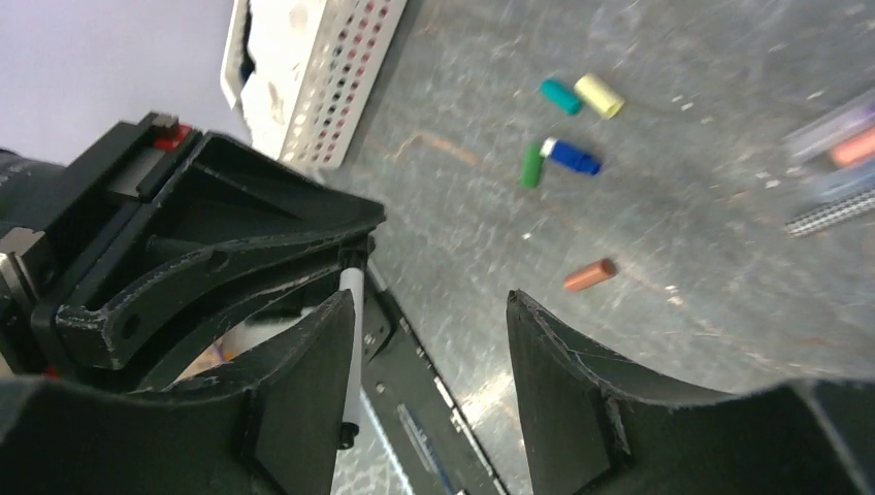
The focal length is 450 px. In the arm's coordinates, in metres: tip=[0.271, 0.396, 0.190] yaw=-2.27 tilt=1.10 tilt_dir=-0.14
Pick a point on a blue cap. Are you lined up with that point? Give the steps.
Blue cap: pixel (570, 157)
Going straight down, the gripper lands at: (641, 268)
Error right in the picture ~ -0.042 m
Error up in the picture ~ 0.072 m
Picture right, in the arm's axes = (cos(yaw), sin(yaw)) = (cos(-2.27), sin(-2.27)) = (-0.644, -0.765)
Picture up, in the arm's axes = (-sin(yaw), cos(yaw)) = (0.765, -0.644)
Move = error right * picture right + error up * picture up = -0.042 * (-0.644, -0.765) + 0.072 * (0.765, -0.644) = (0.082, -0.014) m
Target = tip + move = (0.271, 0.396) + (0.082, -0.014) = (0.353, 0.382) m
Length of the move = sqrt(0.082**2 + (-0.014)**2) = 0.083 m
Lined up (within 0.02 m)? 0.083 >= 0.02, so no
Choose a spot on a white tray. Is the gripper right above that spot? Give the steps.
White tray: pixel (341, 83)
Going straight down, the gripper lands at: (641, 268)
Error right in the picture ~ -0.273 m
Error up in the picture ~ 0.169 m
Picture right, in the arm's axes = (cos(yaw), sin(yaw)) = (cos(-2.27), sin(-2.27)) = (-0.644, -0.765)
Picture up, in the arm's axes = (-sin(yaw), cos(yaw)) = (0.765, -0.644)
Move = error right * picture right + error up * picture up = -0.273 * (-0.644, -0.765) + 0.169 * (0.765, -0.644) = (0.305, 0.100) m
Target = tip + move = (0.271, 0.396) + (0.305, 0.100) = (0.576, 0.496) m
Length of the move = sqrt(0.305**2 + 0.100**2) = 0.321 m
Lined up (within 0.02 m)? 0.321 >= 0.02, so no
